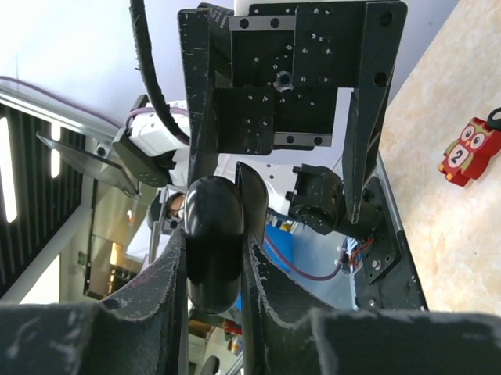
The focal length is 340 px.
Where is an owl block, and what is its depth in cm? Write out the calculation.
Position in the image: (469, 152)
Endpoints: (455, 140), (487, 164)
Size in pixels = √((487 - 455)² + (164 - 140)²) = 40 px
Real size ≈ 4.5 cm
Distance = focal length · real size / size in pixels = 340 · 4.5 / 40 = 38.2 cm
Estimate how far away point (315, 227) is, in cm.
51.8
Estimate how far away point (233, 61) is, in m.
0.224
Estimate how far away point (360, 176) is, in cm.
17.7
